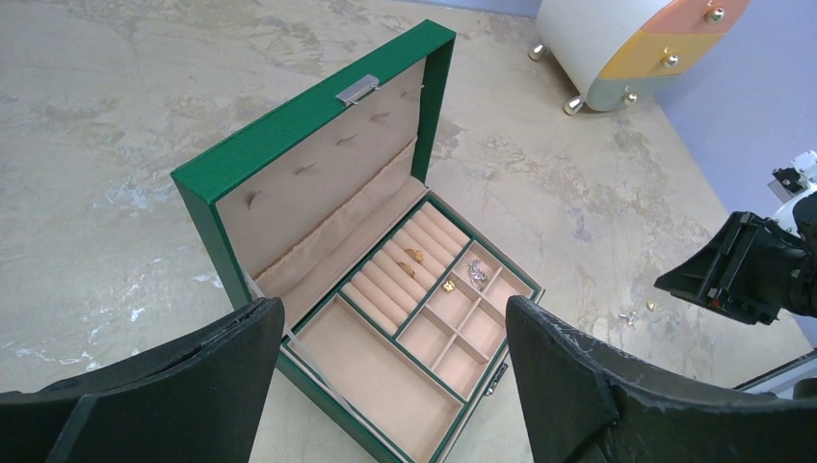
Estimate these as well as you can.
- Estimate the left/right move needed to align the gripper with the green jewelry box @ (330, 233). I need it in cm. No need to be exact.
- left: 6 centimetres
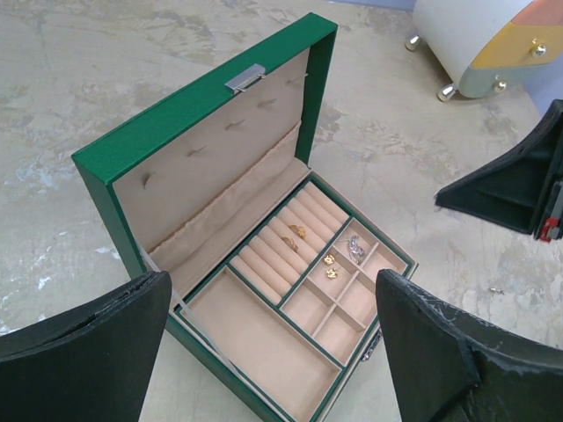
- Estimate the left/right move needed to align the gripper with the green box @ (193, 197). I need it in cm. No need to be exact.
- left: 7 centimetres
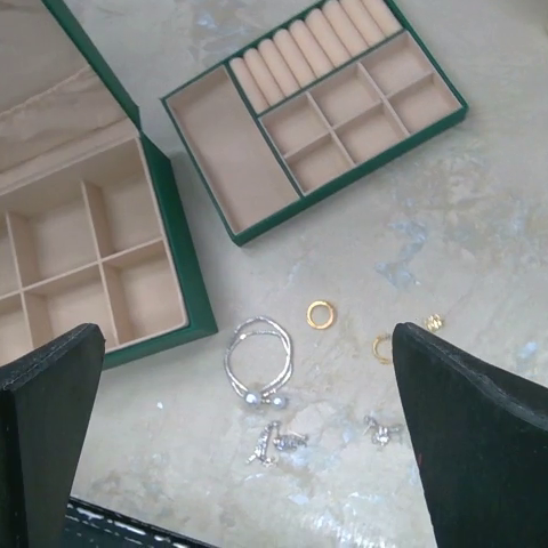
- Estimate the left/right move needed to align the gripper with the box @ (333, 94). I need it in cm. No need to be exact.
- right: 7 centimetres
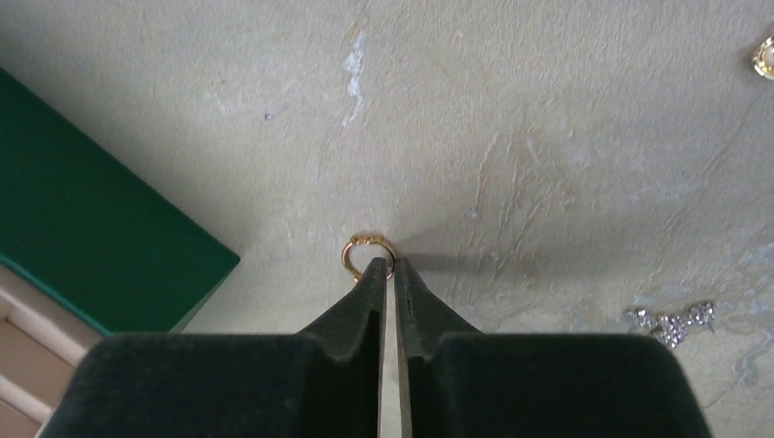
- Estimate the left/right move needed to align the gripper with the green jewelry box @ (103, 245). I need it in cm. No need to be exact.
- left: 9 centimetres
